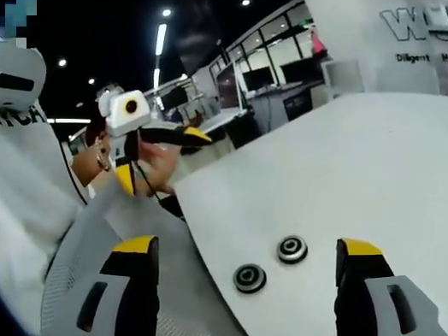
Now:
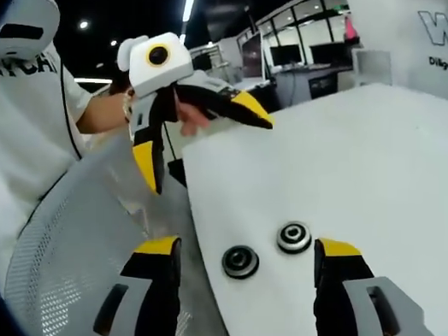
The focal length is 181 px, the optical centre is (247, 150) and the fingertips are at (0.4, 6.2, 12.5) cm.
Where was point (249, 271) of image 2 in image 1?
[259, 284]
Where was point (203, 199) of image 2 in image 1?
[203, 229]
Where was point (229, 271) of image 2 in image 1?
[241, 287]
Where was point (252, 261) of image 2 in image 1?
[260, 275]
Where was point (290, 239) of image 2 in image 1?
[288, 251]
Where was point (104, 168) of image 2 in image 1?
[106, 210]
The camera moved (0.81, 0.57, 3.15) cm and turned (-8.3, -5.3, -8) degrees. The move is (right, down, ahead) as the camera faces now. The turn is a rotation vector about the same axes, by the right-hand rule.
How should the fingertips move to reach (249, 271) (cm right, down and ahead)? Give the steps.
Same point in image 1: (259, 284)
Lens distortion: too large to triangulate
Depth ≈ 16.5 cm
Right of the camera ≈ 0.2 cm
Down from the camera ≈ 13.1 cm
From the fingertips = (right, down, depth) - fingertips = (0.2, 13.1, 16.5) - (0.4, 6.2, 12.5) = (-0.2, 6.9, 4.0) cm
Between the fingers? no
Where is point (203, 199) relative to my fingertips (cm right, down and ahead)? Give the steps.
Same point in image 1: (203, 229)
Lens distortion: too large to triangulate
Depth ≈ 32.4 cm
Right of the camera ≈ -8.2 cm
Down from the camera ≈ 9.2 cm
From the fingertips = (right, down, depth) - fingertips = (-8.2, 9.2, 32.4) - (0.4, 6.2, 12.5) = (-8.6, 3.0, 19.9) cm
Between the fingers? no
